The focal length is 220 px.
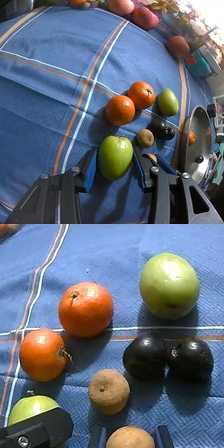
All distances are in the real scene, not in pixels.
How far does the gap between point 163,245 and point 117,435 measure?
155 millimetres

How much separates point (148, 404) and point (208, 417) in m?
0.037

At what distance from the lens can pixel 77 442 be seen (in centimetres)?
12.9

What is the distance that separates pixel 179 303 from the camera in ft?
0.404

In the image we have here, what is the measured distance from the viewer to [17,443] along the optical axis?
81mm

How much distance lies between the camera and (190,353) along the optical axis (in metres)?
0.110

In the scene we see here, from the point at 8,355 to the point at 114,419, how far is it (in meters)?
0.117

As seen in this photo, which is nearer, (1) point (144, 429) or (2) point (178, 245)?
(1) point (144, 429)

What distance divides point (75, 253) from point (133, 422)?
17.1cm

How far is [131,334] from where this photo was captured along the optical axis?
15.1 centimetres

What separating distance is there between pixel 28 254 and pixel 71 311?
0.163 metres

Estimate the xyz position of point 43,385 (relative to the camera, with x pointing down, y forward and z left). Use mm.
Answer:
(36, 157, 52)

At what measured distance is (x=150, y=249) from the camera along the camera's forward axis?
179 millimetres

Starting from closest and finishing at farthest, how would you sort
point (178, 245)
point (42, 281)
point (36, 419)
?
point (36, 419) < point (178, 245) < point (42, 281)

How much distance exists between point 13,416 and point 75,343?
2.76 inches

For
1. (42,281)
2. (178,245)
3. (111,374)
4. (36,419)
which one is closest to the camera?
(36,419)

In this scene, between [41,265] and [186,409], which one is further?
[41,265]

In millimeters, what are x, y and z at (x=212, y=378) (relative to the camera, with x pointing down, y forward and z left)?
(24, 119, -59)

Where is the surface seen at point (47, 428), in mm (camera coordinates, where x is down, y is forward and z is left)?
(46, 102, 34)

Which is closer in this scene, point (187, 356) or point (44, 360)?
point (187, 356)

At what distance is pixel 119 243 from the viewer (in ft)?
0.649

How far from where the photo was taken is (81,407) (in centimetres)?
14.0

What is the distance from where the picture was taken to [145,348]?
121 millimetres
